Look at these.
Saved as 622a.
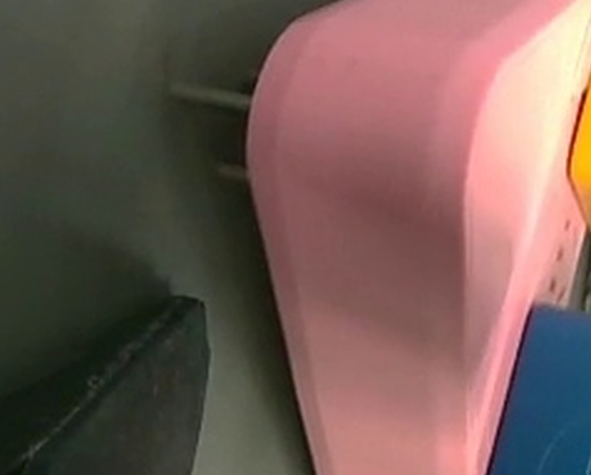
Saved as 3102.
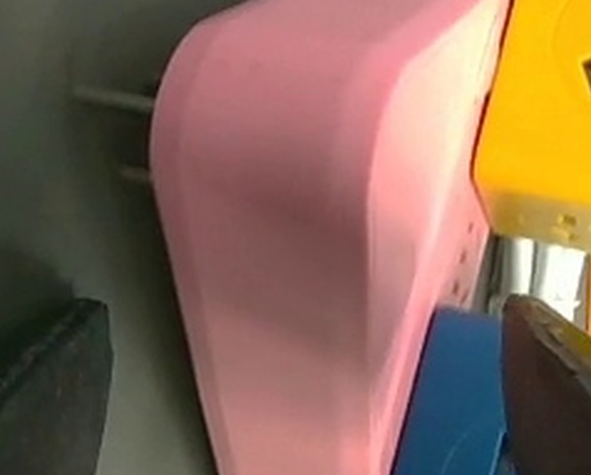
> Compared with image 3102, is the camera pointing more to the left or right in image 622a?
left
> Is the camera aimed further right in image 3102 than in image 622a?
yes
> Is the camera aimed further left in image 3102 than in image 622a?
no
